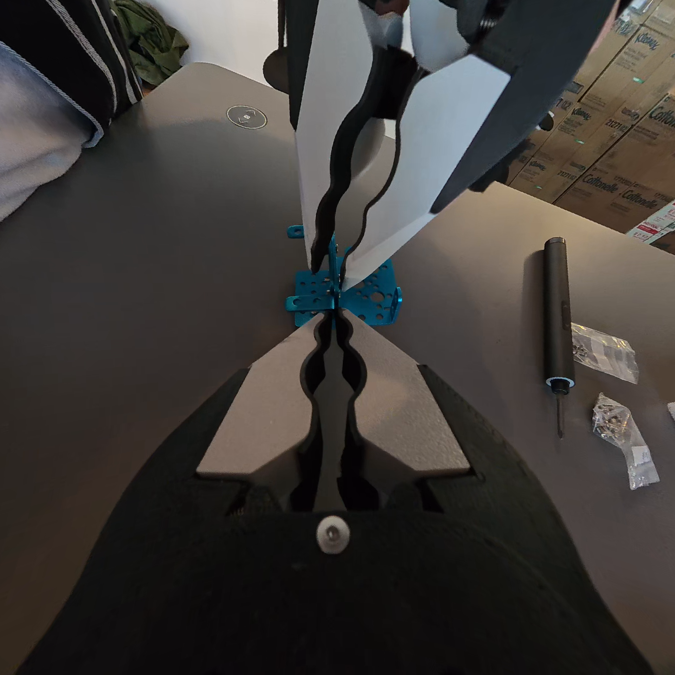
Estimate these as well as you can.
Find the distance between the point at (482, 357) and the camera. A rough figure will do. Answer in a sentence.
The distance between the lens and the point at (482, 357) is 20 centimeters.
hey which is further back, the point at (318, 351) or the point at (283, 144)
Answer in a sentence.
Of the point at (318, 351) and the point at (283, 144), the one with the larger depth is the point at (283, 144).
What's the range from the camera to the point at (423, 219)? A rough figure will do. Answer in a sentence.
The point at (423, 219) has a depth from the camera of 11 centimeters.
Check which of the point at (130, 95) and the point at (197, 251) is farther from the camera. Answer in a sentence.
Looking at the point at (130, 95) and the point at (197, 251), the one further back is the point at (130, 95).
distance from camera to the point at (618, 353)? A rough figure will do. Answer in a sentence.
In camera coordinates, the point at (618, 353) has a depth of 23 centimeters.
